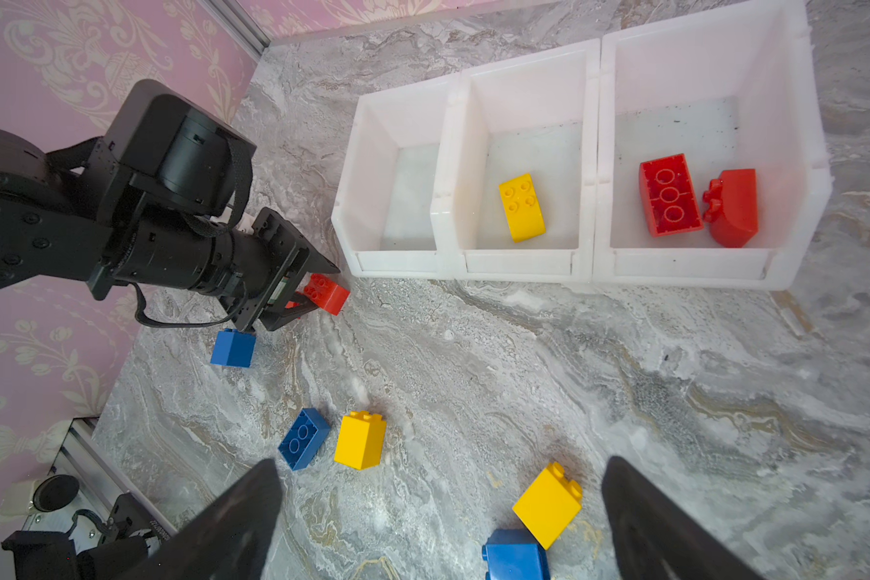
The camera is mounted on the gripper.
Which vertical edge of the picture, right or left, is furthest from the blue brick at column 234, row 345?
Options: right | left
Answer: right
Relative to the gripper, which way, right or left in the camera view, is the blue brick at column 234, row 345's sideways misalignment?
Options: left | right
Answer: left
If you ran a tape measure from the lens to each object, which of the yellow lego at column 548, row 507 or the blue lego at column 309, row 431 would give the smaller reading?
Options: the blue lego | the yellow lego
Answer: the yellow lego
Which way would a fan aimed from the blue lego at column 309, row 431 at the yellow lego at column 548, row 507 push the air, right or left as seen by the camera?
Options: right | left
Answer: right
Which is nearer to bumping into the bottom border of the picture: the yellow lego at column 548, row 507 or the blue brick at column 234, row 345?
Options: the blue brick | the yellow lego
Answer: the yellow lego
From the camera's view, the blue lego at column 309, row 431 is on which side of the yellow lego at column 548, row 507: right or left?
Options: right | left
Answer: left
